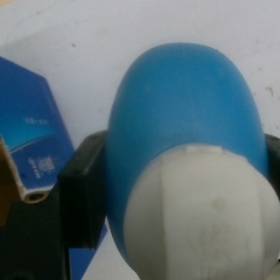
The depth of the blue bottle located at (183, 117) is 77 mm.
From where the picture was taken, the spot at pixel (81, 176) is about 74 mm away.
In camera coordinates, the spot at pixel (31, 65) has a depth of 380 mm.
